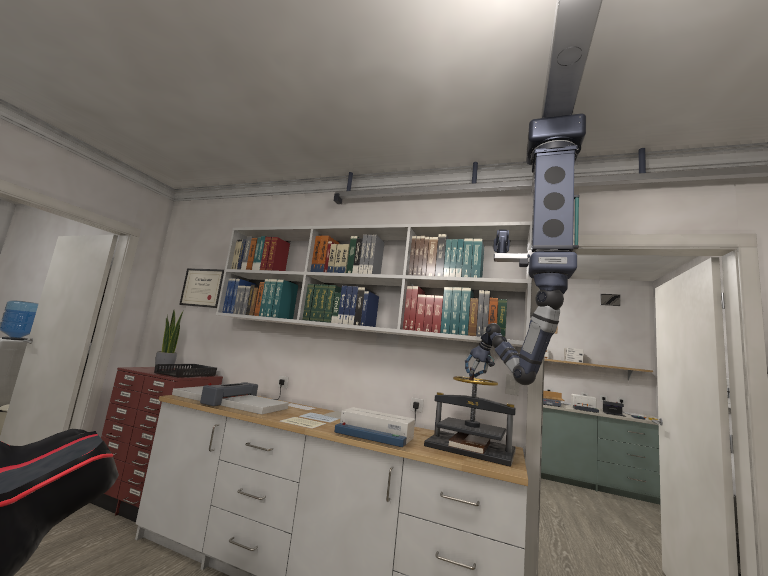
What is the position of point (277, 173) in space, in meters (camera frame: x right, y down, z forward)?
(-0.867, -0.933, 2.756)

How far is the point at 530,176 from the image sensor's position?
7.315 ft

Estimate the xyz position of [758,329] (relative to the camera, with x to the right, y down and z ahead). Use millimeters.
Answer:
(1874, 208, 1693)

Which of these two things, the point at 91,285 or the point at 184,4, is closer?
the point at 184,4

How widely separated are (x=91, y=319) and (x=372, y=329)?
2.532 metres

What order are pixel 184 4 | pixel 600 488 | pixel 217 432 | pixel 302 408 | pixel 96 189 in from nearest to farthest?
pixel 184 4, pixel 217 432, pixel 302 408, pixel 96 189, pixel 600 488

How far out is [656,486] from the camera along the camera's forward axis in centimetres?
365.0

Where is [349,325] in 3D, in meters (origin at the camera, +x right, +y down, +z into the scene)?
(-0.222, 0.242, 2.182)

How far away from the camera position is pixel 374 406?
228.6 cm

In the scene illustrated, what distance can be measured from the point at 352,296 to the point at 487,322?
0.876 m

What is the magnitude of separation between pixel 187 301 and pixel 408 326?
2.141 m

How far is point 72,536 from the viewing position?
2048 millimetres

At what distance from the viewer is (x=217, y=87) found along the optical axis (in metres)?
1.849

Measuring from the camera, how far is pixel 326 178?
2720mm

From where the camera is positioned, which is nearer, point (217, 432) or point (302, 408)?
point (217, 432)

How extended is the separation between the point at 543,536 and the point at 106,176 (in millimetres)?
4615

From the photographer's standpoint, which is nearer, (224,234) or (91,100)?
(91,100)

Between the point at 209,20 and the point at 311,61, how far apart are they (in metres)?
0.439

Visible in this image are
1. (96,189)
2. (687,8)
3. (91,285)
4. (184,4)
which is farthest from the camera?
(91,285)

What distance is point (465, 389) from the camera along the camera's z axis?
2.113 metres

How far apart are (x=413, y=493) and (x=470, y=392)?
0.725 meters

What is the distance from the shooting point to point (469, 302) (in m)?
1.989

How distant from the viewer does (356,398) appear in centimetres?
233.9
